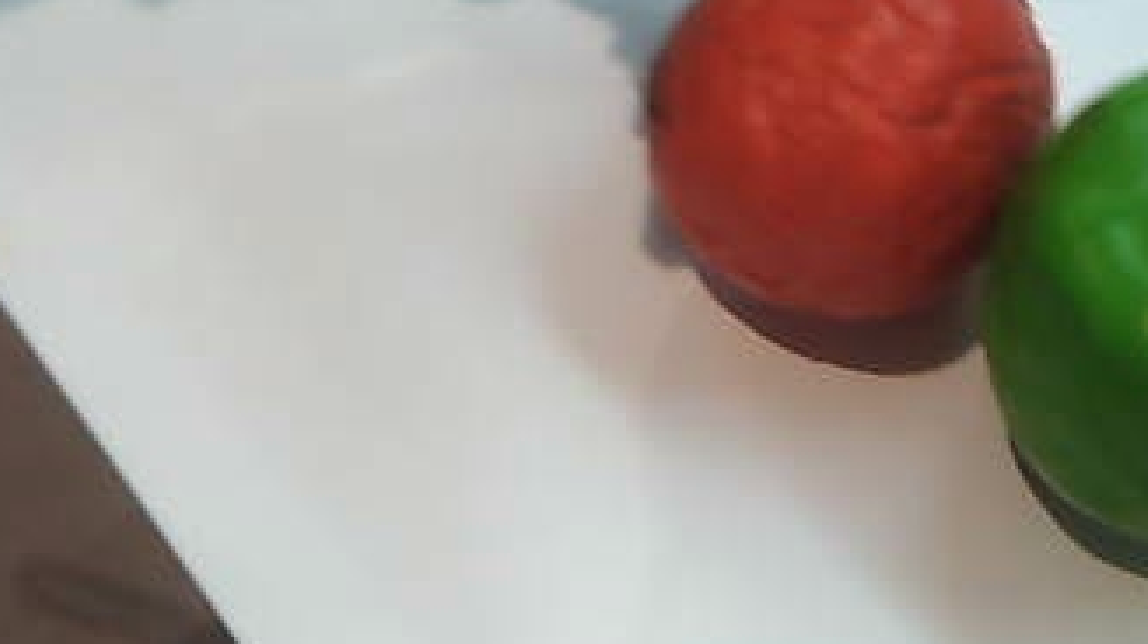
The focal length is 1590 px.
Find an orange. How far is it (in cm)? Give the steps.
Pixel: (852, 89)
Edge pixels: (685, 19), (1004, 193)
Span in pixels = √((1004 - 685)² + (193 - 19)²) = 363 px
True span ≈ 6.5 cm
Distance from the camera = focal length × true span / span in pixels = 1590 × 6.5 / 363 = 28.5 cm
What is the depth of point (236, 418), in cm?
35.7
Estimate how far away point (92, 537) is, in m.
1.253
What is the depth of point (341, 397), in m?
0.352
